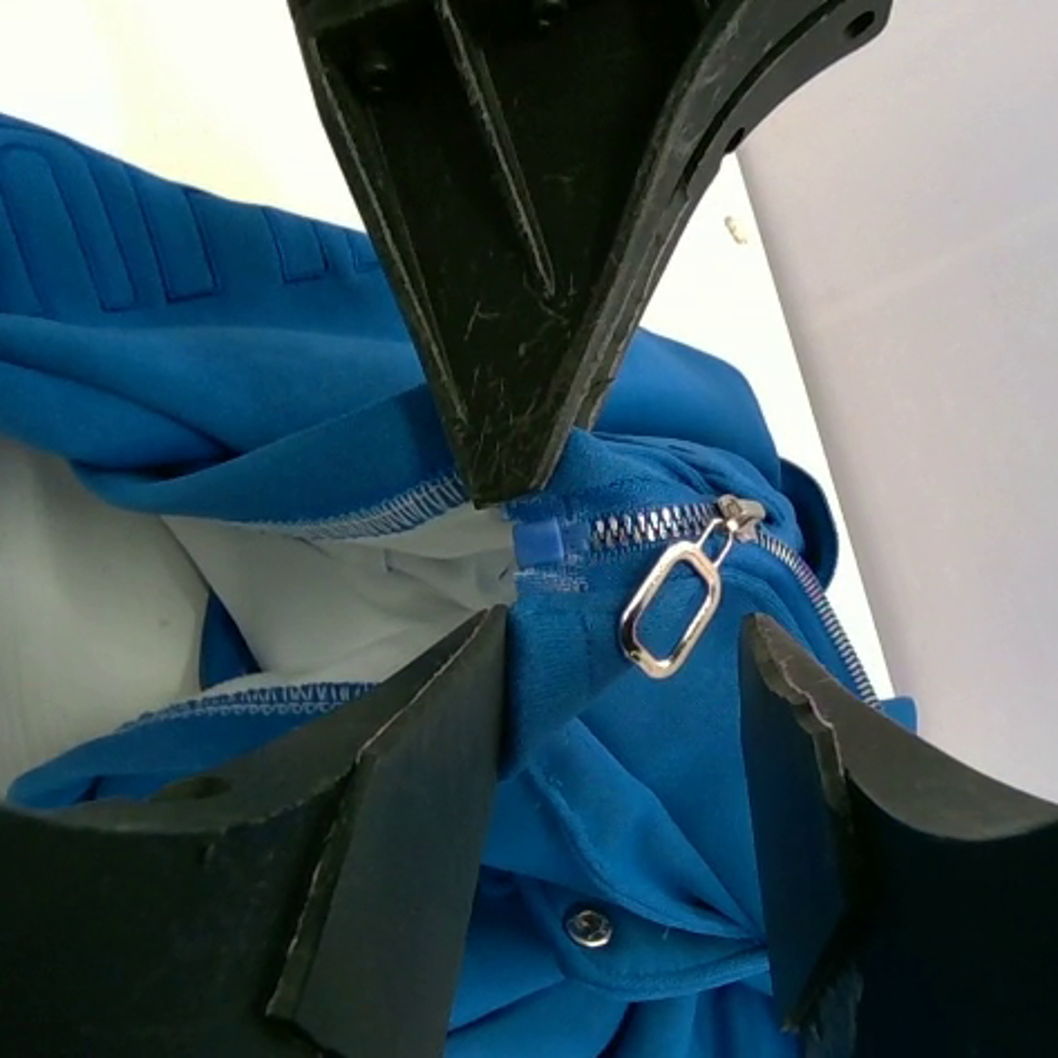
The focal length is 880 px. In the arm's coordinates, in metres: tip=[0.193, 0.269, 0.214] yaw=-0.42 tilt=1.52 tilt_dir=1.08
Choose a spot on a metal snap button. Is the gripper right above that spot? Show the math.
Metal snap button: at (589, 927)
Going straight down, the gripper lands at: (607, 638)
Gap right in the picture: about 0.100 m (measured parallel to the ground, though from here the point appears left of the landing spot)
Gap up in the picture: about -0.022 m
Picture right, in the arm's axes = (cos(yaw), sin(yaw)) = (cos(-0.42), sin(-0.42)) = (0.913, -0.408)
Picture up, in the arm's axes = (-sin(yaw), cos(yaw)) = (0.408, 0.913)
Move = gap right * picture right + gap up * picture up = 0.100 * (0.913, -0.408) + (-0.022) * (0.408, 0.913) = (0.082, -0.061) m
Goal = tip + move = (0.193, 0.269) + (0.082, -0.061) = (0.275, 0.208) m
Distance to move = sqrt(0.082^2 + (-0.061)^2) = 0.102 m
Lined up (within 0.02 m)? 0.102 >= 0.02, so no
